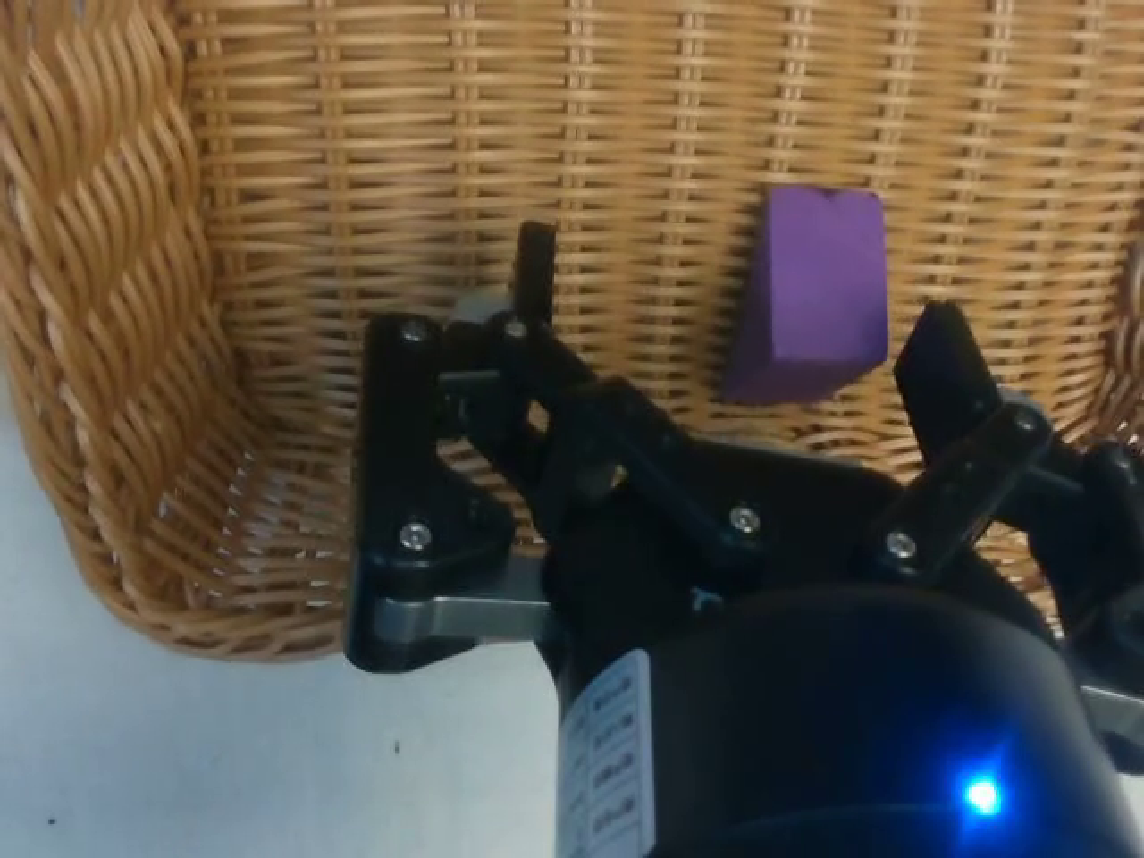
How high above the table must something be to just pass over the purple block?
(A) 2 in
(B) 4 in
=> A
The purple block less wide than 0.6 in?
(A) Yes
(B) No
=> B
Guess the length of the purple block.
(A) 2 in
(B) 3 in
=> A
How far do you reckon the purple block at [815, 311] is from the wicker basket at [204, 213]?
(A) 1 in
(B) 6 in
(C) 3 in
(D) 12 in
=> B
